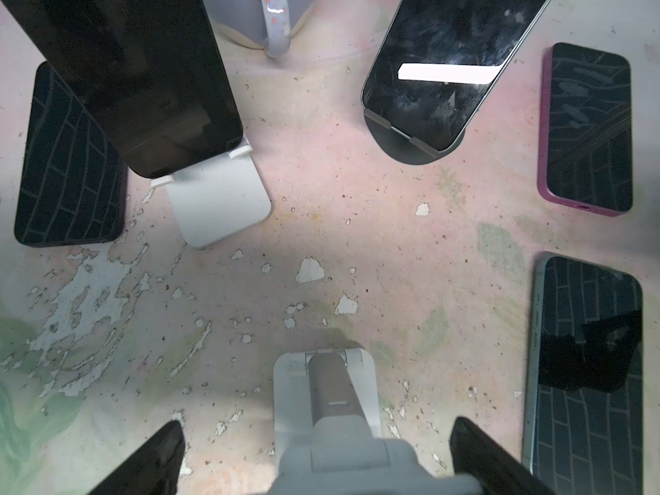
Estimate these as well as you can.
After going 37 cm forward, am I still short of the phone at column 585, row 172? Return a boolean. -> false
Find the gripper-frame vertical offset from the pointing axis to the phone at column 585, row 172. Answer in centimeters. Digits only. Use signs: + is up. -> 5.3
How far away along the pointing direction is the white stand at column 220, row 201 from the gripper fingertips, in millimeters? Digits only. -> 141
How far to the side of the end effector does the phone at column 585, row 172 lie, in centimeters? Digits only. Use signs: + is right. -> 22.2
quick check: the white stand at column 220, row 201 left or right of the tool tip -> left
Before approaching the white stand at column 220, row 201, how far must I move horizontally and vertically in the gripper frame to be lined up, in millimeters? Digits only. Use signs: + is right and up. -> [-67, 39]
